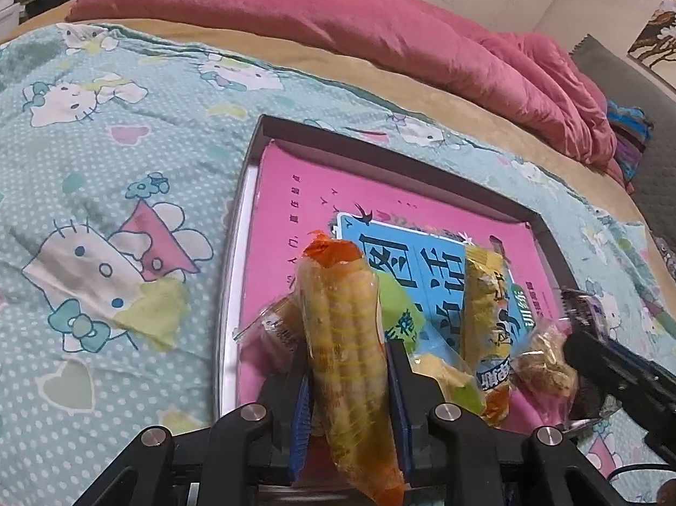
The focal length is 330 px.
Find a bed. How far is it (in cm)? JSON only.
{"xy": [89, 196], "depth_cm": 15.1}
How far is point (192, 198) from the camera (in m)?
0.18
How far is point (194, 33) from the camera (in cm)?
32.2
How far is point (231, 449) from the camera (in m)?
0.07
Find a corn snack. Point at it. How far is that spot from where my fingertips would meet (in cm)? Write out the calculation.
Where the fingertips would meet: at (351, 349), depth ≈ 13.1 cm
Corn snack: at (343, 342), depth ≈ 9.1 cm
Forward = object depth − fingertip depth = 9.1 − 13.1 = -4.0 cm
Right of the fingertips ≈ -0.2 cm
Down from the fingertips ≈ -1.3 cm
Straight-line distance = √(forward² + right² + down²) = √((-4.0)² + (-0.2)² + (-1.3)²) = 4.2 cm
